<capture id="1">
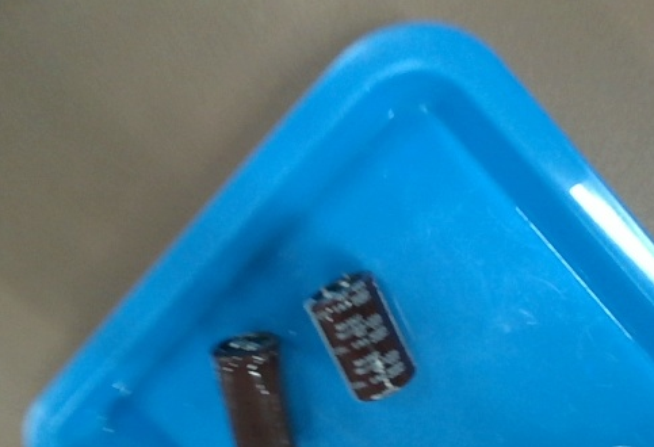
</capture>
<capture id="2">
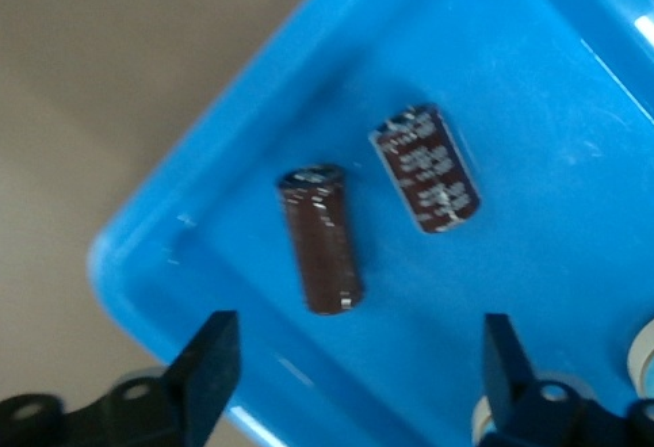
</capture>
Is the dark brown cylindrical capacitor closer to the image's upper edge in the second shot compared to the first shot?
yes
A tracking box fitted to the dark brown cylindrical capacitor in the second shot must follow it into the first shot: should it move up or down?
down
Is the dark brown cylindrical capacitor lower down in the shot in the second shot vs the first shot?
no
